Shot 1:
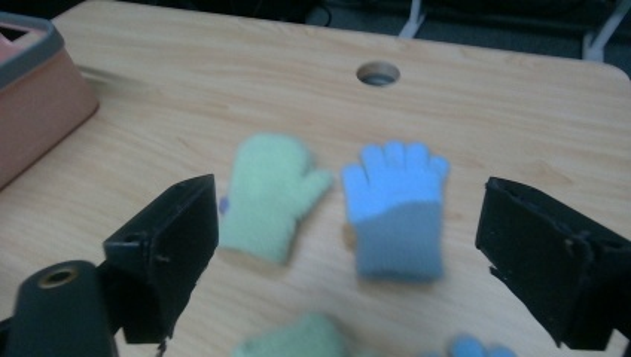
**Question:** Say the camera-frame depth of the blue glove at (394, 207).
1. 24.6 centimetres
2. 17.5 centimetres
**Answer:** 1

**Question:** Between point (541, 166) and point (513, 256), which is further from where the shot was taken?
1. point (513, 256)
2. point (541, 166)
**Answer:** 2

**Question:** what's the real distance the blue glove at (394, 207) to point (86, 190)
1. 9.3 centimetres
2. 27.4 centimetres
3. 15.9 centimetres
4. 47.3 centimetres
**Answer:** 2

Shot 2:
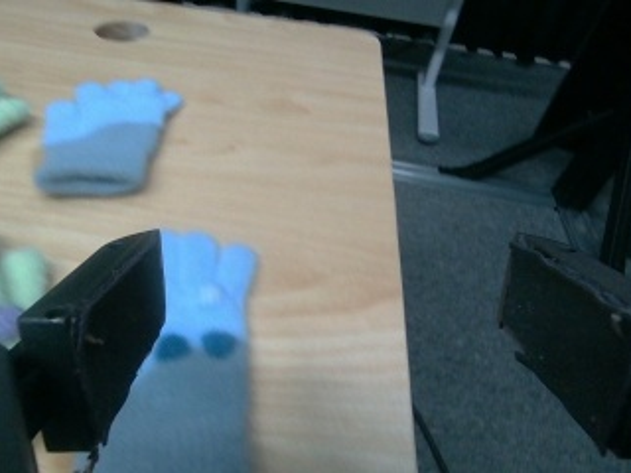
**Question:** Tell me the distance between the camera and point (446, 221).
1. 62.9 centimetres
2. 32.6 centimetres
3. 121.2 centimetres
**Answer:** 3

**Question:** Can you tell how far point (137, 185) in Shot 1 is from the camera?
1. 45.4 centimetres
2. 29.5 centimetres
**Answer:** 2

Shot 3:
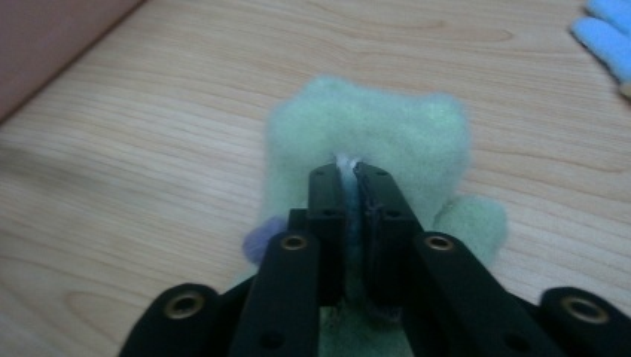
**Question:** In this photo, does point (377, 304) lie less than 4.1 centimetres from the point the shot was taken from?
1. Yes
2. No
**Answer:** 2

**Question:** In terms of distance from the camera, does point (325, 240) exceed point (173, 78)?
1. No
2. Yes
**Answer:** 1

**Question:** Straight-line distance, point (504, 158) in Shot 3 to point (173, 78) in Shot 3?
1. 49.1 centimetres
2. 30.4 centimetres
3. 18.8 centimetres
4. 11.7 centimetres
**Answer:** 3

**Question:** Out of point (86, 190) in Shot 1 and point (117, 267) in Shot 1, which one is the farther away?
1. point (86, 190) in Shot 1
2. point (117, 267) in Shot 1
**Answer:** 1

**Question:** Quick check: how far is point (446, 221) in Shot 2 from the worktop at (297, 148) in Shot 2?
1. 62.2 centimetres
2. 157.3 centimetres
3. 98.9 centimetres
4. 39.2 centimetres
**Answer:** 3

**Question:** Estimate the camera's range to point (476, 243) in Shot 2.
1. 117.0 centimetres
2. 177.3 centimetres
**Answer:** 1

